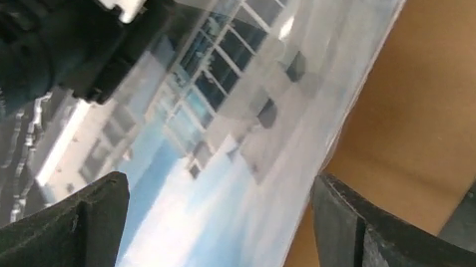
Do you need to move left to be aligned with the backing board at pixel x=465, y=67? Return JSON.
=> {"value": false}
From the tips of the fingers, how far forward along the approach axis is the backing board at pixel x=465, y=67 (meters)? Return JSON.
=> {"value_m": 0.082}
